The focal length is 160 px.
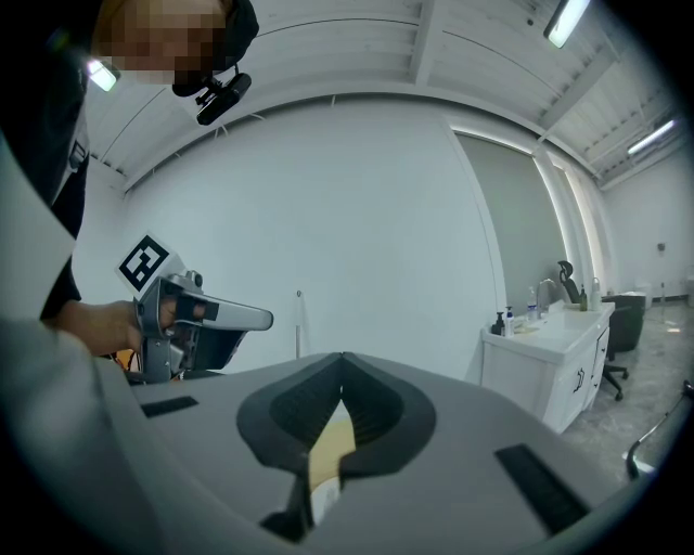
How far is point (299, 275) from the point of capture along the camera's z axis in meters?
0.834

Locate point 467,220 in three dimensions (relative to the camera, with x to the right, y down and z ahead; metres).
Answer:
(0.721, -0.307, 0.822)

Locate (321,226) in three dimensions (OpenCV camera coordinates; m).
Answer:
(-0.132, -0.250, 0.864)

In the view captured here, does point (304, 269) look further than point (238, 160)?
No

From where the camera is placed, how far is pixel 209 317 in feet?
0.465

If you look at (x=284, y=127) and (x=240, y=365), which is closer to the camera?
(x=240, y=365)

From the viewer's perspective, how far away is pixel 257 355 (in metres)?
0.787

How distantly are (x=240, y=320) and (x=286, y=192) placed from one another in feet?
3.121

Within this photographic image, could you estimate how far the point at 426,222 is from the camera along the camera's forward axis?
2.734 feet

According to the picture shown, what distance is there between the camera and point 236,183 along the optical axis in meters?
0.949

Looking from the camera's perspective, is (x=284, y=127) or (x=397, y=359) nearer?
(x=397, y=359)

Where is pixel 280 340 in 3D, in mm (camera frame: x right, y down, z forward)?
(-344, 359, 792)

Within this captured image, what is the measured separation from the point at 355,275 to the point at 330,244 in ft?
0.687

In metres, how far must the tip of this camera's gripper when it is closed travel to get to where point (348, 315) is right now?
0.707

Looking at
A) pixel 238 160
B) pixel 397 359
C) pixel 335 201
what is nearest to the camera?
pixel 397 359

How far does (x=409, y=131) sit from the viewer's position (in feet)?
3.053

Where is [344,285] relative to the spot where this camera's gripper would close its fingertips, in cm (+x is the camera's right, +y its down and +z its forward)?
(-0.2, 1.3, 70.8)

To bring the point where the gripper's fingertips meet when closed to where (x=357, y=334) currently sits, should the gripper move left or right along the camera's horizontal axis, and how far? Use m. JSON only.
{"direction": "right", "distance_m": 0.062}

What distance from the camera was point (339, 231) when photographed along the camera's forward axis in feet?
2.800

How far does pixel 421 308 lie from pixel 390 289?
0.184m

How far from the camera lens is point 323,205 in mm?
880

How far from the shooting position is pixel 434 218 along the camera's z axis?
2.737ft

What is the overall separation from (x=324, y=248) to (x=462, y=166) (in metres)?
1.092

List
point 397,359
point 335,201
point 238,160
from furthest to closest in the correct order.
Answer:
point 238,160, point 335,201, point 397,359

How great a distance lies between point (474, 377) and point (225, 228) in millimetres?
1766

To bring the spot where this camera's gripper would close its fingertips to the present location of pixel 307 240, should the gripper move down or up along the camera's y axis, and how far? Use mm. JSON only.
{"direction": "up", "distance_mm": 226}

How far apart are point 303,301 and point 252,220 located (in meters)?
0.588
